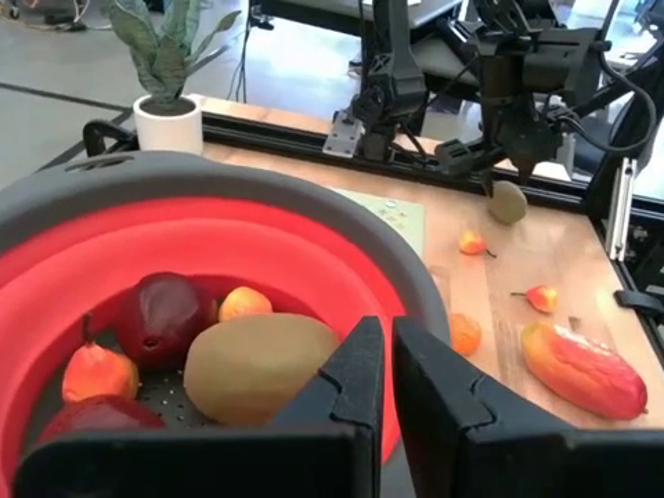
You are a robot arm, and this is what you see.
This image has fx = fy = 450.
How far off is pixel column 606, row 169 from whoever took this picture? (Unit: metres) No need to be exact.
approximately 0.67 metres

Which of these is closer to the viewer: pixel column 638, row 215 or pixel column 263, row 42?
pixel column 638, row 215

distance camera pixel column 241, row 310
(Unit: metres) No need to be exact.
approximately 0.23 metres

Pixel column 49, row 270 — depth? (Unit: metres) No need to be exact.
approximately 0.21 metres

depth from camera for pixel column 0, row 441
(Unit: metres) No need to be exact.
approximately 0.17 metres

